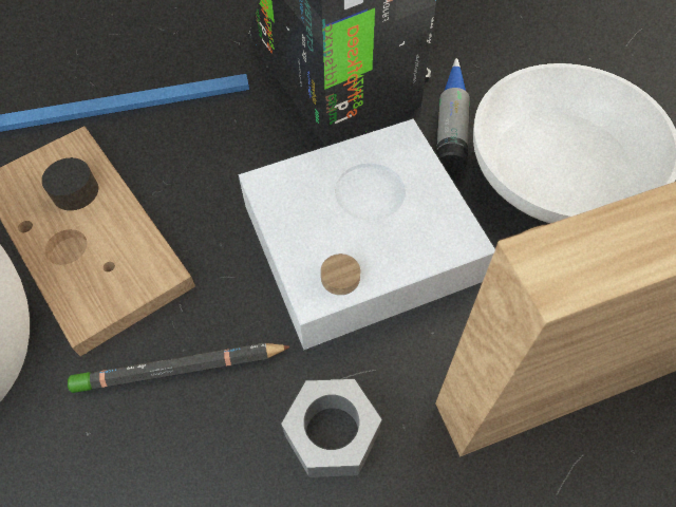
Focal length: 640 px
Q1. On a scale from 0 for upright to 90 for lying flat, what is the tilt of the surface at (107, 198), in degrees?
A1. 90°

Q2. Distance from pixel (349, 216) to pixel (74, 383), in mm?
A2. 156 millimeters

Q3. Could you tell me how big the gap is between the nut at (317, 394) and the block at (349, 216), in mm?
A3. 24 millimeters

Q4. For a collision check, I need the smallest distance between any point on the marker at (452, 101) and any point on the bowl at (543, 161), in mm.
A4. 6 millimeters

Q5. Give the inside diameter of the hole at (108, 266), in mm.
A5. 6 millimeters

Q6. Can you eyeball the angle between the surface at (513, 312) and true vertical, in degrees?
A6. 0°

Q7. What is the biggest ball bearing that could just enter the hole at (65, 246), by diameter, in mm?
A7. 22 millimeters

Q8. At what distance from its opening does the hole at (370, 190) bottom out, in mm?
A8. 3 millimeters

